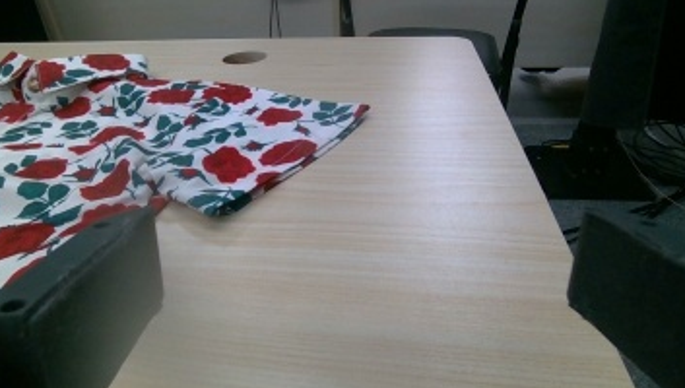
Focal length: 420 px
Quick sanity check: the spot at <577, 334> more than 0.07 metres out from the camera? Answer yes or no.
Yes.
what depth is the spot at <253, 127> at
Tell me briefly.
About 0.296 metres.
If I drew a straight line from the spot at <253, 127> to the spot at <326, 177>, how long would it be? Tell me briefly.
The distance is about 0.081 metres.
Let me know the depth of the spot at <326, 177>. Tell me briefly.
About 0.250 metres.
